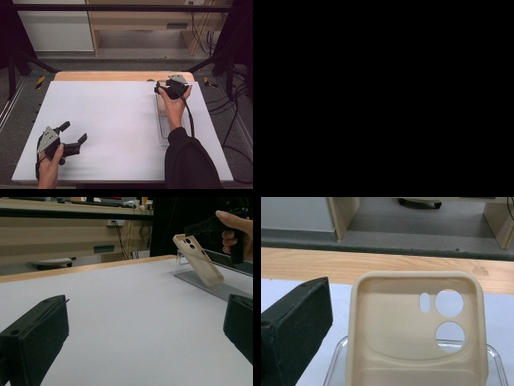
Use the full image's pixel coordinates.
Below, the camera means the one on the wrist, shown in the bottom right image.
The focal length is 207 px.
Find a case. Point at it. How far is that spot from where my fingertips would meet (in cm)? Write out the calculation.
Where the fingertips would meet: at (424, 287), depth ≈ 11.2 cm
Case: at (418, 333), depth ≈ 13.0 cm
Forward = object depth - fingertip depth = 13.0 - 11.2 = 1.8 cm
Right of the fingertips ≈ -0.2 cm
Down from the fingertips ≈ 3.0 cm
Distance = √(forward² + right² + down²) = √(1.8² + (-0.2)² + 3.0²) = 3.5 cm
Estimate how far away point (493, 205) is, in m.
1.61
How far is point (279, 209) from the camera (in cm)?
132.8
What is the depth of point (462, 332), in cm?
22.2
